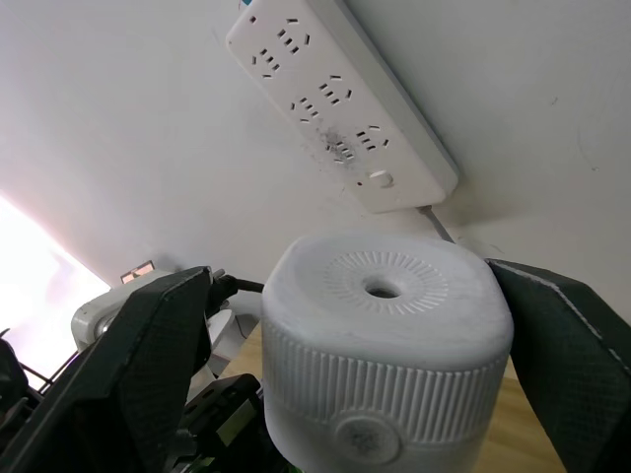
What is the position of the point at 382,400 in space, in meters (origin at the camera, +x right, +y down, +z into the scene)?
(0.012, 0.031, 0.072)

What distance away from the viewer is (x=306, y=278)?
92mm

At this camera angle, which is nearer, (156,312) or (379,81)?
(156,312)

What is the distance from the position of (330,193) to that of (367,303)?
1.120 feet

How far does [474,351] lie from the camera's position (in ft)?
0.233

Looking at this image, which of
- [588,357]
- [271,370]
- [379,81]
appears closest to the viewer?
[588,357]

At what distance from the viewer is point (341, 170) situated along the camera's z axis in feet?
1.121

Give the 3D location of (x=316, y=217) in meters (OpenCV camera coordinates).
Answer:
(0.002, -0.023, 0.479)

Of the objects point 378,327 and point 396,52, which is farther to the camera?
point 396,52

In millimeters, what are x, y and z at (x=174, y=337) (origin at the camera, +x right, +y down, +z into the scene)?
(-28, 20, 77)

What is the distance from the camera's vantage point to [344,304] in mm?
82

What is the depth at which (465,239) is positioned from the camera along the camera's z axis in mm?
367

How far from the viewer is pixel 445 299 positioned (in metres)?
0.084

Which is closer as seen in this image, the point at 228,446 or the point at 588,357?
the point at 588,357

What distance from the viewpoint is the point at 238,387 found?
169 mm

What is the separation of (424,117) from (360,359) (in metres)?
0.258

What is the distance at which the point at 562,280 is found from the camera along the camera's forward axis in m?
0.078

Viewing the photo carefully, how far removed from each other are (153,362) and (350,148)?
0.270 metres

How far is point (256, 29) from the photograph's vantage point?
0.269 m

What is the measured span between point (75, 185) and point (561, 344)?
3.292 feet

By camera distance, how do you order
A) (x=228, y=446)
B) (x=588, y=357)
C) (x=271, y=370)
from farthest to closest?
(x=228, y=446) > (x=271, y=370) > (x=588, y=357)

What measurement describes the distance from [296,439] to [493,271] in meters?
0.063

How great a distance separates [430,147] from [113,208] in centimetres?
79.5
